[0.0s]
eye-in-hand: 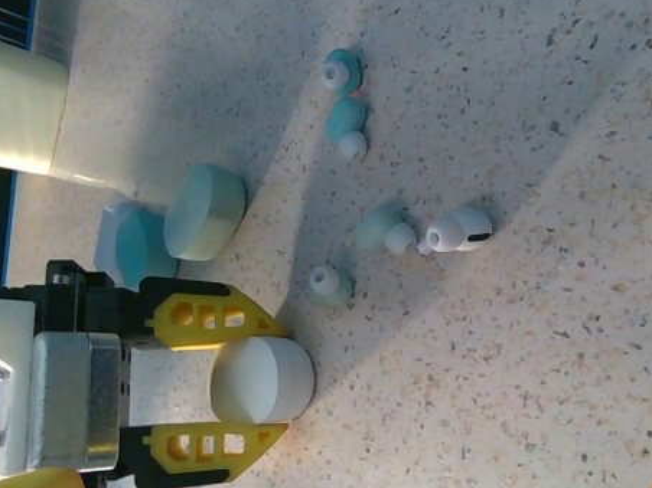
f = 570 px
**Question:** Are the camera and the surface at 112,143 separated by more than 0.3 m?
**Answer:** Yes

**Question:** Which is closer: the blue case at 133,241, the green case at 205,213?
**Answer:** The green case

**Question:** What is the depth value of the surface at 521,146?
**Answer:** 0.194 m

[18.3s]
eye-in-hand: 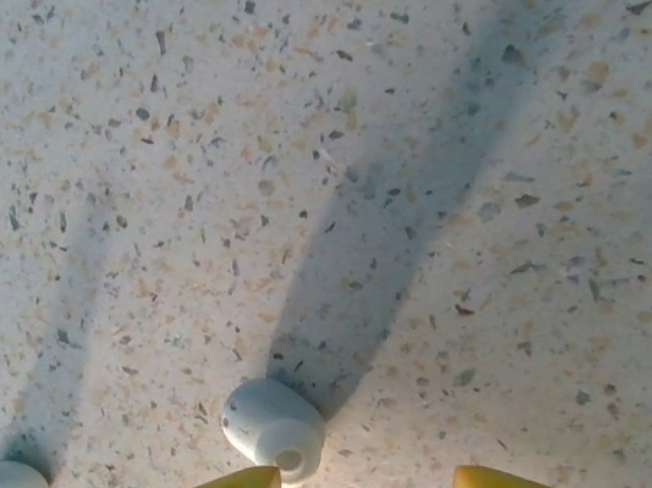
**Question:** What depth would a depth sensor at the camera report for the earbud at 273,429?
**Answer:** 0.107 m

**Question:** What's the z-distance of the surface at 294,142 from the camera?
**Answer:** 0.113 m

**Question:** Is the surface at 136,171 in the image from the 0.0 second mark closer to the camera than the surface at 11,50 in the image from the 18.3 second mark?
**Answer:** No

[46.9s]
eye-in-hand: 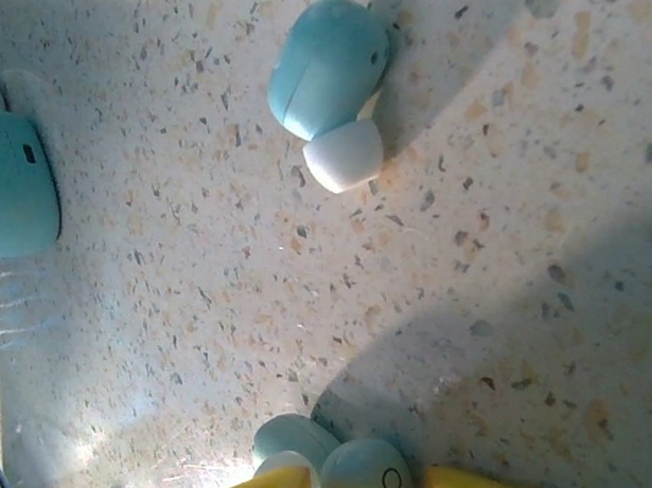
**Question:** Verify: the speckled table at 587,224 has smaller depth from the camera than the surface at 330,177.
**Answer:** Yes

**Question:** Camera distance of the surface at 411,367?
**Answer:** 0.092 m

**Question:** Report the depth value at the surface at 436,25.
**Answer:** 0.080 m

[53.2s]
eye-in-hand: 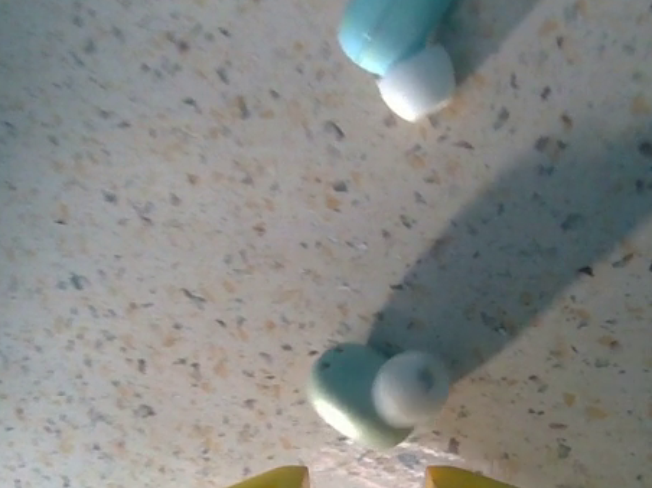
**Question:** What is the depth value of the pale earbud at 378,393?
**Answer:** 0.097 m

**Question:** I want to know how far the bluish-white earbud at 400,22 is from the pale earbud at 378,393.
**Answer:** 0.060 m

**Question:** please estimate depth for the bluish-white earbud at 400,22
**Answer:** 0.088 m

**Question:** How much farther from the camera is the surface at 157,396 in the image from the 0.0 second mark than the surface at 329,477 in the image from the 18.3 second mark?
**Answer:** 0.256 m

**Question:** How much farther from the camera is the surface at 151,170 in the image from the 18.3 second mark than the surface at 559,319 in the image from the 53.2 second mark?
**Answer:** 0.036 m

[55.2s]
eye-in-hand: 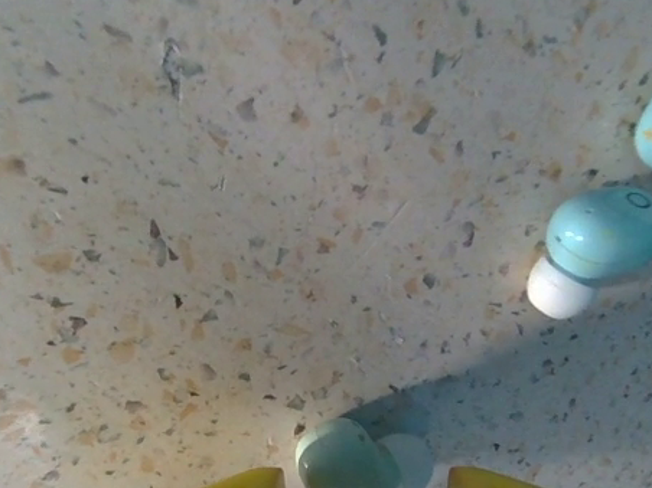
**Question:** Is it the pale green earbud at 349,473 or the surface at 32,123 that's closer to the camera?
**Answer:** The surface at 32,123

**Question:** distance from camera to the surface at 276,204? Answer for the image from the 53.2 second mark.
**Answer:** 0.117 m

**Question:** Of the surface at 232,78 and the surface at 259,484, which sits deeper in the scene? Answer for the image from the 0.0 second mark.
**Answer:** The surface at 232,78

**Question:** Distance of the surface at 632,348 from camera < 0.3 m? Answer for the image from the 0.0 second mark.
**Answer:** Yes

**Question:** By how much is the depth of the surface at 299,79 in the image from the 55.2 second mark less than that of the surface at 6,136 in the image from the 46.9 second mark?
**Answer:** 0.137 m

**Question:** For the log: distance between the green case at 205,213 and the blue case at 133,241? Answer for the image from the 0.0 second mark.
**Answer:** 0.088 m

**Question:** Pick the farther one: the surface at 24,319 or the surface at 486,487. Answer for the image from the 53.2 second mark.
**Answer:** The surface at 24,319

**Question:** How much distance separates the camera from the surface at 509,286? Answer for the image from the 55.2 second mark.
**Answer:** 0.105 m

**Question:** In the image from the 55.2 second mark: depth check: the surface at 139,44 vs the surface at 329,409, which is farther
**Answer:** The surface at 329,409

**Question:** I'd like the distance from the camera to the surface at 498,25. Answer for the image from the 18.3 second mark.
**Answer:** 0.096 m

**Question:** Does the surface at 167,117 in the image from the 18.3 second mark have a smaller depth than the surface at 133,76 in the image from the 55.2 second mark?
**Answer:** No

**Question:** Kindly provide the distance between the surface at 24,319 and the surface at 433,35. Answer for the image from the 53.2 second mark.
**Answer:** 0.137 m

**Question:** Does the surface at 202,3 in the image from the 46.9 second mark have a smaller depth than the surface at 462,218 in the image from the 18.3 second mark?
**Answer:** No

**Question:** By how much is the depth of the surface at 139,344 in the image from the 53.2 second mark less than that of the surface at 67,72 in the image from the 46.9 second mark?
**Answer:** 0.055 m

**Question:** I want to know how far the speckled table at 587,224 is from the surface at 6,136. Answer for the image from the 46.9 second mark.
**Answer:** 0.216 m

